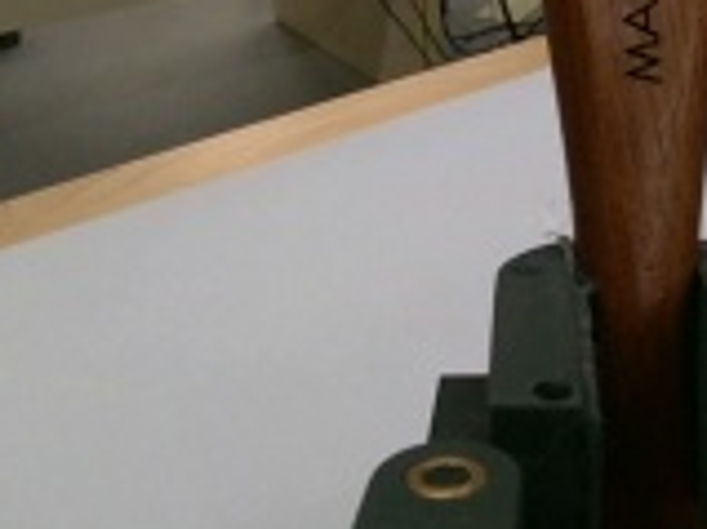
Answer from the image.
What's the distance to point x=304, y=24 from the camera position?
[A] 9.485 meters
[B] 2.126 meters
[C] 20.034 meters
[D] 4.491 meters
B
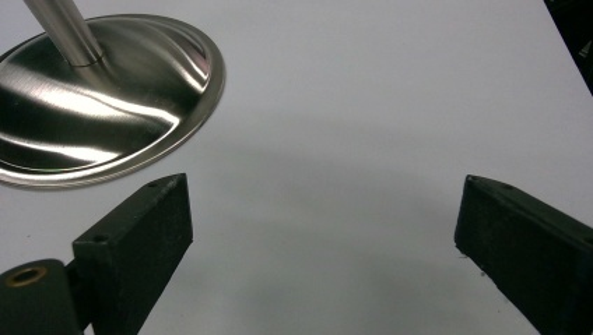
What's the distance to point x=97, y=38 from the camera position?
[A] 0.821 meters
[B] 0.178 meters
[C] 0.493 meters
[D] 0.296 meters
B
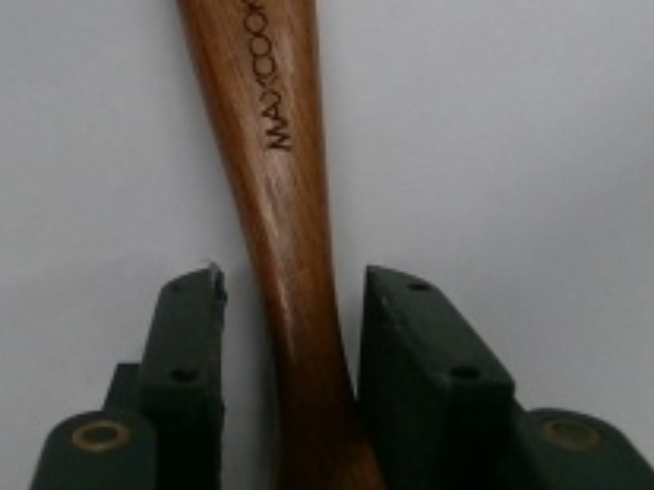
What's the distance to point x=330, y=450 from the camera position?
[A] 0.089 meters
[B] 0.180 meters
A
